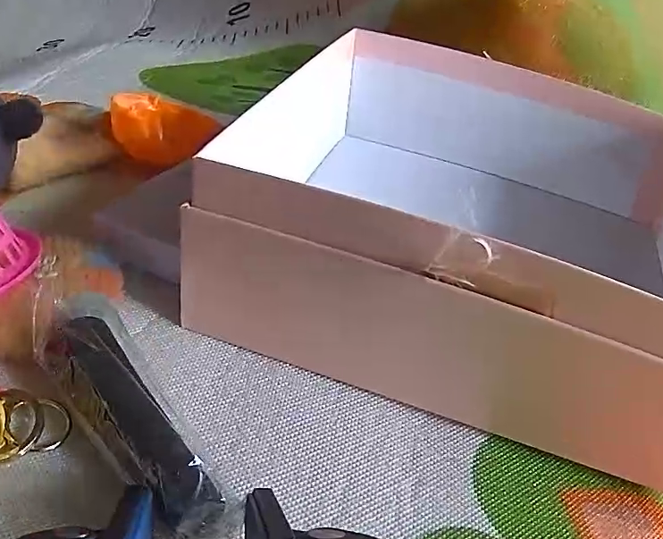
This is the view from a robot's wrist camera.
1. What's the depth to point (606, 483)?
0.205 m
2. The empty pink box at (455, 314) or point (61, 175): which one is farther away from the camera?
point (61, 175)
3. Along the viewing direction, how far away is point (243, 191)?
0.197 m
